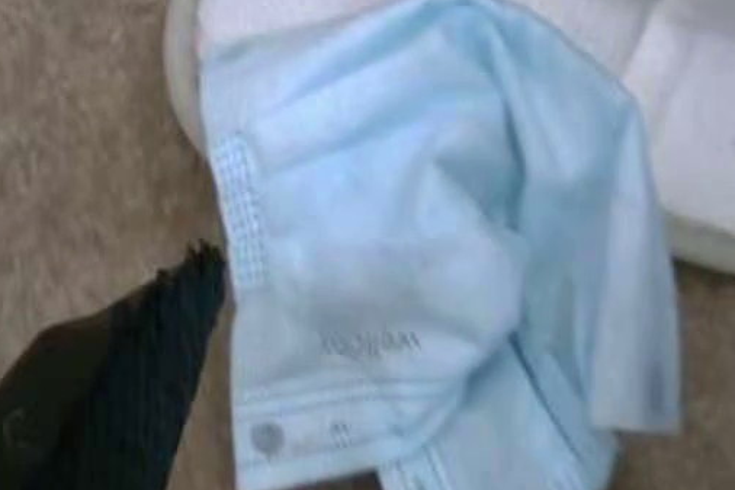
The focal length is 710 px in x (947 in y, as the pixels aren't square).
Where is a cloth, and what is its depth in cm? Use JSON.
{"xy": [449, 256], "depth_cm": 16.6}
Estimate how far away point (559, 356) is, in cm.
17.1
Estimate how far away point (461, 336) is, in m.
0.167
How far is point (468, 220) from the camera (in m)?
0.166
